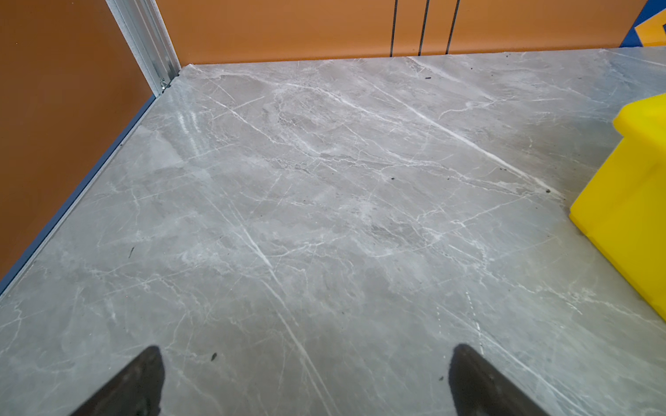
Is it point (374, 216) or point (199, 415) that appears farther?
point (374, 216)

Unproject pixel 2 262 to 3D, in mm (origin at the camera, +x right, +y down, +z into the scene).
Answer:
(-271, 42, 223)

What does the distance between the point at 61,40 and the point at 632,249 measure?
0.490 m

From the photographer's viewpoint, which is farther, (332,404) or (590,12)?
(590,12)

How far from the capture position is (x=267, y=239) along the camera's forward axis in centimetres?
22.2

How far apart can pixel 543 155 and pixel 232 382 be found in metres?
0.283

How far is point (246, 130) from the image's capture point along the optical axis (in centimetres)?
30.8

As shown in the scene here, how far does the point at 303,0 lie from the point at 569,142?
1.077 ft

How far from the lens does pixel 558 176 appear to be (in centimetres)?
24.5

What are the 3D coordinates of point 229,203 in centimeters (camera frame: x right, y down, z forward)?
(-8.9, -0.4, 24.5)

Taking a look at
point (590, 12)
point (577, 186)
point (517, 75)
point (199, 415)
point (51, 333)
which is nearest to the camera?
point (199, 415)

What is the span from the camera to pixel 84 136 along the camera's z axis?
29.8 cm

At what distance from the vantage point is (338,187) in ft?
0.821

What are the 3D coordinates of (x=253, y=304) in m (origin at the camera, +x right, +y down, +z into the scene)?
(-0.052, 0.058, 0.191)

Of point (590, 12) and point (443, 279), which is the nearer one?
point (443, 279)

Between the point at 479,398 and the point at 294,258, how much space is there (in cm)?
14.2

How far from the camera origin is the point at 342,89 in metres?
0.349

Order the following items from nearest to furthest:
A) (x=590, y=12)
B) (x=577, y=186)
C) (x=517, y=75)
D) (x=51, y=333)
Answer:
1. (x=51, y=333)
2. (x=577, y=186)
3. (x=517, y=75)
4. (x=590, y=12)

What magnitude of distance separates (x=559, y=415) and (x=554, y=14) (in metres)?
0.421

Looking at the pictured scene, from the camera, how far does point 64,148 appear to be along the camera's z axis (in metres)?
0.278

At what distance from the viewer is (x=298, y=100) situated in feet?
1.110

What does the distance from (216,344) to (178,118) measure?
0.260 m

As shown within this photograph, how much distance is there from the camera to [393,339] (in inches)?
6.92
